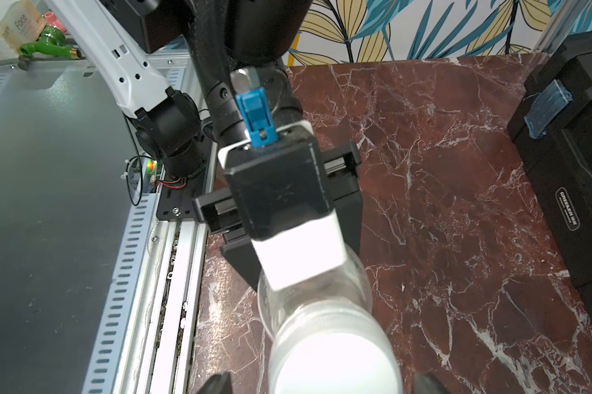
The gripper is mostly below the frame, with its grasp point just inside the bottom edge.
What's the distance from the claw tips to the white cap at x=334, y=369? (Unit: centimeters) 1.8 centimeters
